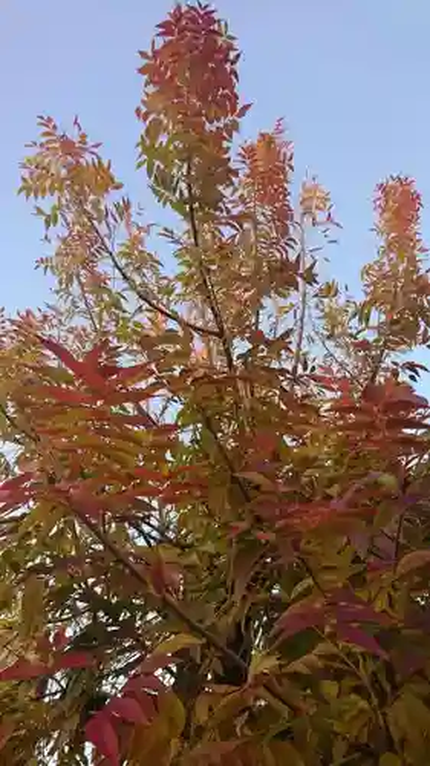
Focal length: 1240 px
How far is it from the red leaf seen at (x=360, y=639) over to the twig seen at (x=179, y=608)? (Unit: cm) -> 23.9
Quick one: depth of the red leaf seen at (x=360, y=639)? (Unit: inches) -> 47.3
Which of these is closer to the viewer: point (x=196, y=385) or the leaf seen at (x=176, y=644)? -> leaf seen at (x=176, y=644)
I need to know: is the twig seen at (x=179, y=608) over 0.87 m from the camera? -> yep
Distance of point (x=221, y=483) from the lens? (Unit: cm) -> 151.6
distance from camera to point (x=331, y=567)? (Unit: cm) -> 141.8
